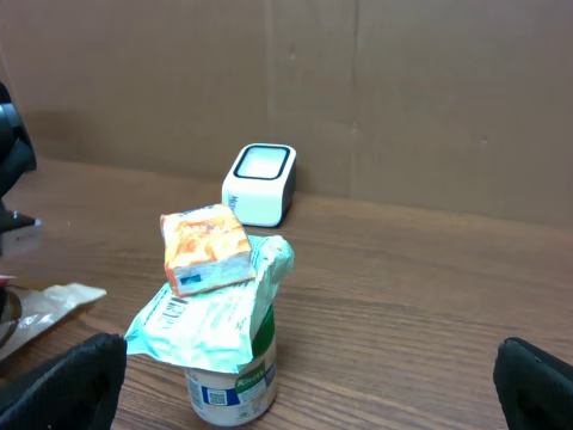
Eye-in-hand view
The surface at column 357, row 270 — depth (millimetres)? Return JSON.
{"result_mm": 454}
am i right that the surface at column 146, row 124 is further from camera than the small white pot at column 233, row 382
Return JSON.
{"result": true}
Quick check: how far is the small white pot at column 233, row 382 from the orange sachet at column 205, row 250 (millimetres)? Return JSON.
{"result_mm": 89}
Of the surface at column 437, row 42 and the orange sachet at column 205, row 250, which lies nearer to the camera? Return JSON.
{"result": "orange sachet at column 205, row 250"}
